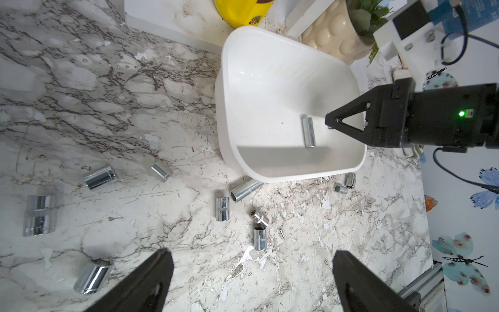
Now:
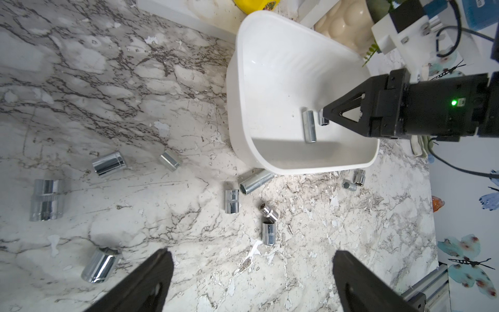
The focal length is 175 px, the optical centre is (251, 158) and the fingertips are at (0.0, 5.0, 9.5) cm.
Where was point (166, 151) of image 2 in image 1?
[157, 163]
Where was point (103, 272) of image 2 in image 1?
[95, 283]
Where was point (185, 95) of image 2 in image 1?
[175, 107]
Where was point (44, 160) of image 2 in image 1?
[37, 176]
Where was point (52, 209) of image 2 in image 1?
[44, 224]
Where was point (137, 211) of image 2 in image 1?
[129, 222]
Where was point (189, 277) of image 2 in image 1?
[181, 285]
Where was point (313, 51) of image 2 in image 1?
[299, 61]
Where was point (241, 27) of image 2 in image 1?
[227, 41]
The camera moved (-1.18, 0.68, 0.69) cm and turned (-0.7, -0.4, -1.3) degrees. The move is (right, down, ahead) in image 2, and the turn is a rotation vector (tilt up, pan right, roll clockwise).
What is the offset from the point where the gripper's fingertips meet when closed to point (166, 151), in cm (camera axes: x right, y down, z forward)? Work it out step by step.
Same point in image 1: (157, 163)
Lens distortion: small
Without the rotation = (157, 163) rotated by (0.7, 0.4, 1.3) degrees = (159, 159)
Parallax in y = 159 - 151 = 8 px, too small to triangulate
Depth by eye ≈ 17.5 cm
Right of the camera = (x - centre x) × depth / focal length = (166 - 251) × 17.5 / 175 = -8.5 cm
Down from the camera = (y - centre y) × depth / focal length = (151 - 158) × 17.5 / 175 = -0.7 cm
Offset = (right, down, depth) - fingertips = (-8.5, -0.7, 17.5) - (0.0, 5.0, 9.5) = (-8.5, -5.7, 8.0) cm
Would closing now pinch that exact spot? no
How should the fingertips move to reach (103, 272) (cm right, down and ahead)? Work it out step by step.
Same point in image 1: (95, 283)
Lens distortion: small
Without the rotation = (95, 283) rotated by (0.7, 0.4, 1.3) degrees = (96, 276)
Parallax in x = 96 - 103 = -7 px, too small to triangulate
Depth by eye ≈ 14.2 cm
Right of the camera ≈ -12.1 cm
Down from the camera ≈ 8.6 cm
Offset = (right, down, depth) - fingertips = (-12.1, 8.6, 14.2) - (0.0, 5.0, 9.5) = (-12.1, 3.6, 4.7) cm
Would closing now pinch that exact spot? no
